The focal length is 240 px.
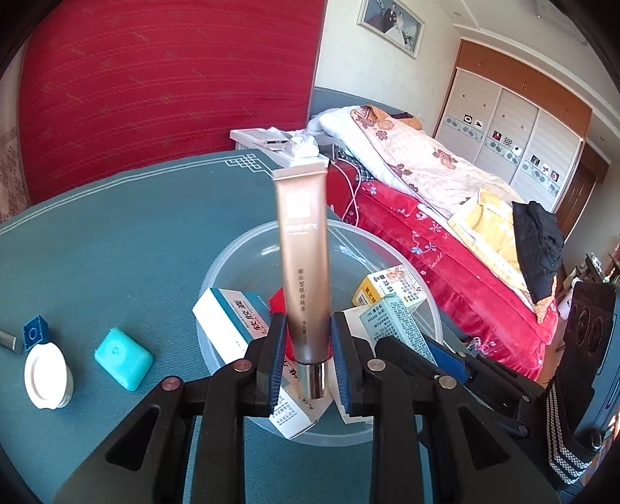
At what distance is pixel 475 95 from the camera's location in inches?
87.95

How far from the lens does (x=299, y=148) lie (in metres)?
0.84

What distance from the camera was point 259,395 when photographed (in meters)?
0.07

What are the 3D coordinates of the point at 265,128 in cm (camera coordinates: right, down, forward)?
(-23.5, -77.9, 126.1)

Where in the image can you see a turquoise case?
(124, 358)

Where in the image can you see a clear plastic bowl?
[233,256]

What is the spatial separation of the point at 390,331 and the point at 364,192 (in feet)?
4.25

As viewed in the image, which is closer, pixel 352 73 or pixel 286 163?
pixel 286 163

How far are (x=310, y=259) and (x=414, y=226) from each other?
1.22 meters

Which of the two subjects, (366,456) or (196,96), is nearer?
(366,456)

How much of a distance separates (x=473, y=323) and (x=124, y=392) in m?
1.33

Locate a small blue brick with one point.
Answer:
(35, 333)

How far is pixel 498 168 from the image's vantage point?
245.2cm

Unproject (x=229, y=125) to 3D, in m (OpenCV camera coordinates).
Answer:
(-0.405, -0.717, 1.092)

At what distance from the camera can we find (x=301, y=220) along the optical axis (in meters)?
0.12

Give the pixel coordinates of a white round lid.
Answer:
(49,376)

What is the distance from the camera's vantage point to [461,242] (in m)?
1.02

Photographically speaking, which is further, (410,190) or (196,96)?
(410,190)

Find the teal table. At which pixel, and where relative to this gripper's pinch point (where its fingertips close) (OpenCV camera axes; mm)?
[136,240], offset (-212, -58, 115)

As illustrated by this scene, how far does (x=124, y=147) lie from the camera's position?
2.515 feet

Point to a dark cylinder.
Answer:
(8,341)

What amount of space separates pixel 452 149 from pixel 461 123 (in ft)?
1.60

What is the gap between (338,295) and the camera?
0.25m
